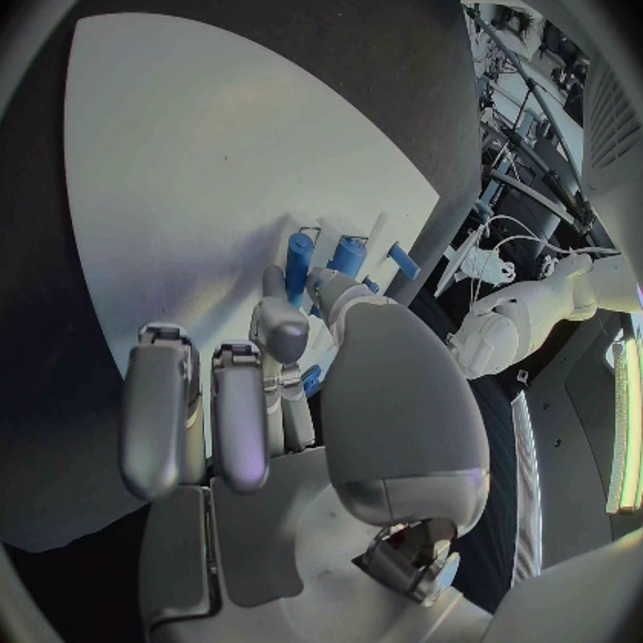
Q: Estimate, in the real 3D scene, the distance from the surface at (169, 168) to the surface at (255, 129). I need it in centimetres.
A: 3.9 centimetres
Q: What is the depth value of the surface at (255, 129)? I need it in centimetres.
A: 7.5 centimetres
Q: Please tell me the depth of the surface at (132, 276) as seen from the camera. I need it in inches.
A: 2.8 inches
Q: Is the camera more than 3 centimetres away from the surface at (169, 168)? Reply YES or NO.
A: YES
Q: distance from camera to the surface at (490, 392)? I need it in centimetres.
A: 191.1 centimetres
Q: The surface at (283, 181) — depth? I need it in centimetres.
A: 10.2 centimetres
